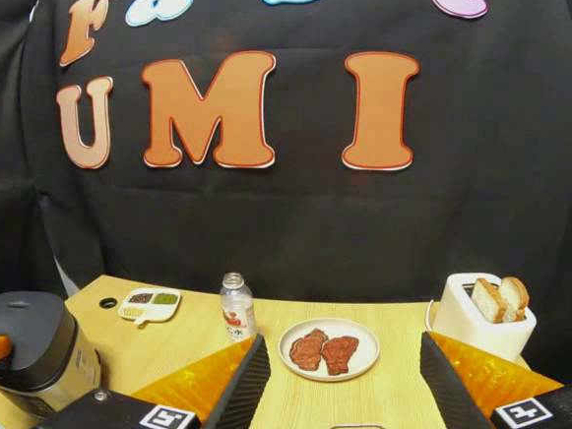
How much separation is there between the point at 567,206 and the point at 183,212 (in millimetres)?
1057

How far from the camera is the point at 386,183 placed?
0.692m

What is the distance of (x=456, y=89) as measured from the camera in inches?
23.48

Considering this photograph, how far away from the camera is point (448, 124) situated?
2.050ft

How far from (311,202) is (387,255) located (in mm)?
241

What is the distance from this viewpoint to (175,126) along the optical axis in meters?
0.746

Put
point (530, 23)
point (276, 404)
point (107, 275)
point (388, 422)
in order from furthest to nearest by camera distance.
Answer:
point (107, 275) → point (530, 23) → point (276, 404) → point (388, 422)

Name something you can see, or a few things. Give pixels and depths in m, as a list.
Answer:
- light wooden table (296, 419): 0.398 m

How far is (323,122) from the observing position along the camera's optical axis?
67.7cm

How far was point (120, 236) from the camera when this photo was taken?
0.914 metres

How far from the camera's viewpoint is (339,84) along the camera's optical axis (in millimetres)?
644

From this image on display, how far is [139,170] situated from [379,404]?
33.15 inches

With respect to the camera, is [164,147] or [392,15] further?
[164,147]

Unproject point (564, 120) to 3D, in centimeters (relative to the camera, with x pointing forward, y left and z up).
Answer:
(54.1, -71.1, 27.6)

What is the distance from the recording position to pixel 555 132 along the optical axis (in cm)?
55.7

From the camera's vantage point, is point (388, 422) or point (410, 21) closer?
point (388, 422)

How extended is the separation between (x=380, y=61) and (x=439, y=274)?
0.618 m

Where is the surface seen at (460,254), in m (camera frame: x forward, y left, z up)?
(0.705, -0.437, -0.121)
